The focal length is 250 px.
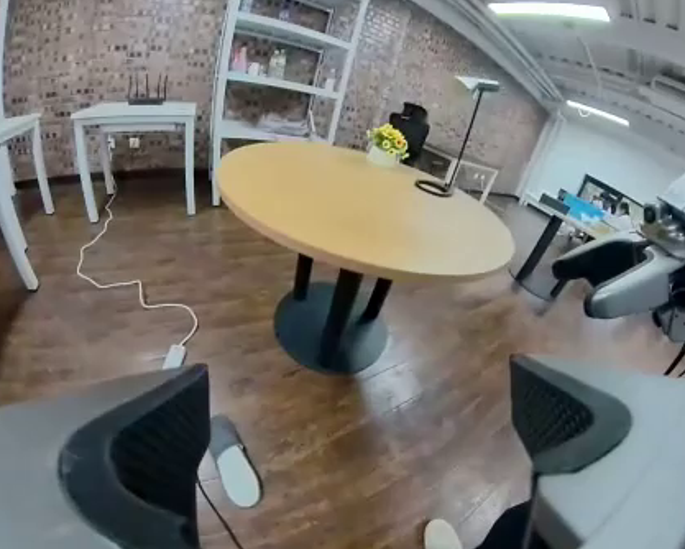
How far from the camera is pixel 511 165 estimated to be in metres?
5.546

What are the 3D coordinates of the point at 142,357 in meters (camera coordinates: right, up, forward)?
(-0.913, -0.399, 0.959)

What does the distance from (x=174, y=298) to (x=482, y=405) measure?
5.746ft

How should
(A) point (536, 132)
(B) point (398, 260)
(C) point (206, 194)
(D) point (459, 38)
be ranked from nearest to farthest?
(B) point (398, 260)
(C) point (206, 194)
(D) point (459, 38)
(A) point (536, 132)

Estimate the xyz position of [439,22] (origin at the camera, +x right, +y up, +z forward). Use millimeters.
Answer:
(1457, 3839, 2489)

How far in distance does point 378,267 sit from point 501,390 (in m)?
1.312

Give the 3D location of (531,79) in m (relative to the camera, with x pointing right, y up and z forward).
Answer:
(4.507, 4.551, 3.871)

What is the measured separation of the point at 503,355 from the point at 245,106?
341.9 centimetres

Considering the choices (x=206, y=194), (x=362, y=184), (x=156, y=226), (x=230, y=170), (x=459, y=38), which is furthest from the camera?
(x=459, y=38)

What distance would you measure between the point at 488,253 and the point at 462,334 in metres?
1.070

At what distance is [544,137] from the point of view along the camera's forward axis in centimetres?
541.7

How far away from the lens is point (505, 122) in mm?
4436

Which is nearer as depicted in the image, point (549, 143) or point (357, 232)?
point (357, 232)

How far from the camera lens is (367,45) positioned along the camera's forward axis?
2.412 metres

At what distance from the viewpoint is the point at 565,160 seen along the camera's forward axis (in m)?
5.168

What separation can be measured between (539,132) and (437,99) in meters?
4.872

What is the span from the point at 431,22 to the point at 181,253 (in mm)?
4444

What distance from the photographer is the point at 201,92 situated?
2082mm

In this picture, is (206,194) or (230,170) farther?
(206,194)

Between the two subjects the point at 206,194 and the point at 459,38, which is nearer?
the point at 206,194

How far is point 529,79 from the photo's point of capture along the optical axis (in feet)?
12.800

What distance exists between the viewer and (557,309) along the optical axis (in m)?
1.986

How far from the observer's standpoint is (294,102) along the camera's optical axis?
2.568 metres
